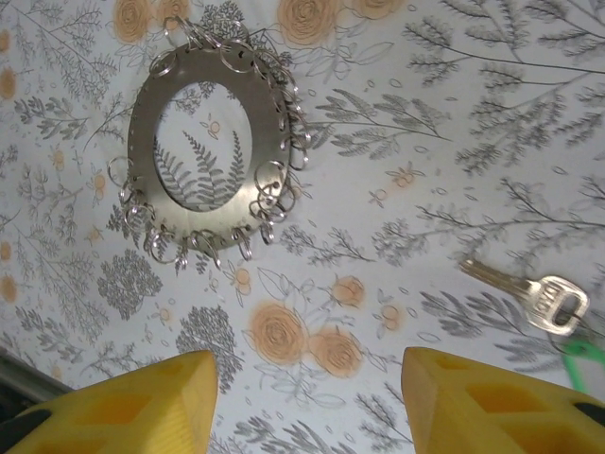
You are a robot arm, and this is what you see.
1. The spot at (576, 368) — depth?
It's about 16.4 centimeters away.
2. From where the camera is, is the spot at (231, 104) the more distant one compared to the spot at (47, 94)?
No.
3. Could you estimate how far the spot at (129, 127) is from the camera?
It's 27.6 centimeters away.
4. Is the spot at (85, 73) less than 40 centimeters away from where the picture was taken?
Yes.
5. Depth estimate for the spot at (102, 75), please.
About 28.8 centimeters from the camera.
